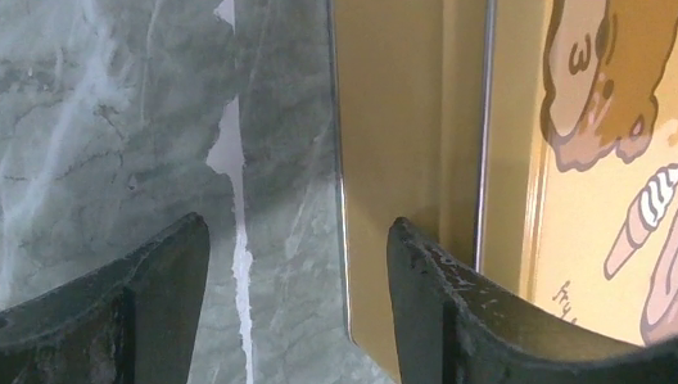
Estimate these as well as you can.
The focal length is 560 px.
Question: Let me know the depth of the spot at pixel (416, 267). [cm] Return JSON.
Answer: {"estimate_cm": 11.0}

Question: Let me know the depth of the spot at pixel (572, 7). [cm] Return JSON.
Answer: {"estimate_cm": 10.2}

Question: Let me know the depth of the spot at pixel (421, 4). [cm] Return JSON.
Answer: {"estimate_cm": 12.4}

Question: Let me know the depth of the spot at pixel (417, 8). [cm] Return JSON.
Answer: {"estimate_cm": 12.5}

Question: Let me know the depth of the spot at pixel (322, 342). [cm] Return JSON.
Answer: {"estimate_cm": 19.4}

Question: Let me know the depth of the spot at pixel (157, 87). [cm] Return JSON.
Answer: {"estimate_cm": 13.3}

